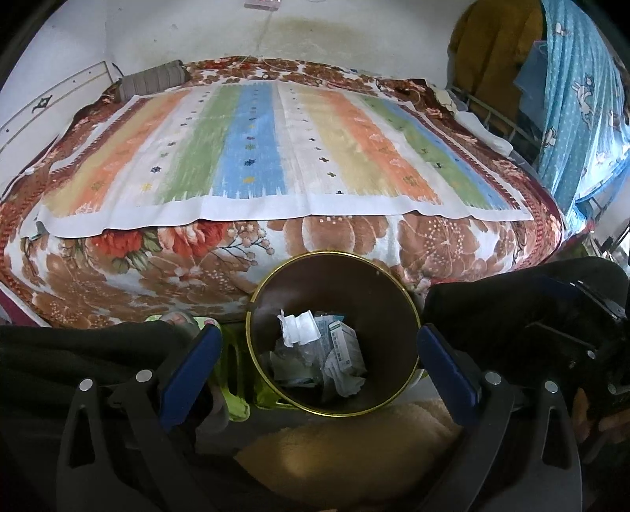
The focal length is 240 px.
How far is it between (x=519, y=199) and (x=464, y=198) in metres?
0.31

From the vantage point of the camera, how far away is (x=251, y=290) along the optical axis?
410mm

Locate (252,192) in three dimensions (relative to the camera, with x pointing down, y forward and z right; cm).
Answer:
(-10.7, 35.9, -10.4)

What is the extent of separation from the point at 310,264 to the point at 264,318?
117 mm

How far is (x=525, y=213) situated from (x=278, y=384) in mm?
805

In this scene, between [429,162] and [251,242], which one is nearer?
[251,242]

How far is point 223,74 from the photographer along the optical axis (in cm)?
84.3

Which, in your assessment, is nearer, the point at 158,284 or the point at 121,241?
the point at 121,241

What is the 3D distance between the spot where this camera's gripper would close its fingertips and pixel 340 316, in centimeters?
36.6

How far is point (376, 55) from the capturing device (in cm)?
100.1

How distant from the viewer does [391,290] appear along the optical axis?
0.38 meters

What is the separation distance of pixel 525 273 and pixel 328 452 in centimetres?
38.9

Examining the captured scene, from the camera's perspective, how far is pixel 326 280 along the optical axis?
425 mm

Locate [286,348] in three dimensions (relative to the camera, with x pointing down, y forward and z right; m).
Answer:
(0.171, 0.447, -0.063)

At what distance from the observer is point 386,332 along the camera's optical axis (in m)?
0.41

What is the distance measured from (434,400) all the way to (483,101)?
146.5 cm

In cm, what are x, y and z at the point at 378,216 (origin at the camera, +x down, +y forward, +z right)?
(-7.3, 38.5, 9.7)

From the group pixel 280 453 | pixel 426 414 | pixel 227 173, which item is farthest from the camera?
pixel 227 173

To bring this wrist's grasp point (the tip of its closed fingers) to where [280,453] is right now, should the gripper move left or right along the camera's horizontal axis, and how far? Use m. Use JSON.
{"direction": "left", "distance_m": 0.048}

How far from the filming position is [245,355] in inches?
25.16

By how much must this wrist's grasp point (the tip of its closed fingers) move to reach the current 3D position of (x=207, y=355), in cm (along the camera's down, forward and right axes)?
(0.6, -3.9, -4.8)

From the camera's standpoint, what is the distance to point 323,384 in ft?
1.34

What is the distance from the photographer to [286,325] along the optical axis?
42.7 centimetres

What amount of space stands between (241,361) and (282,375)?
0.824 feet

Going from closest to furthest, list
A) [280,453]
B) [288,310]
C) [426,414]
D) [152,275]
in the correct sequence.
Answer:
[280,453], [426,414], [152,275], [288,310]

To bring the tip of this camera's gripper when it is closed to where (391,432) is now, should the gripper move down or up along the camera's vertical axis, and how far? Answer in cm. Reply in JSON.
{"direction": "down", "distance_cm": 19.7}

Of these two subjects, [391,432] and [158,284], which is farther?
[158,284]
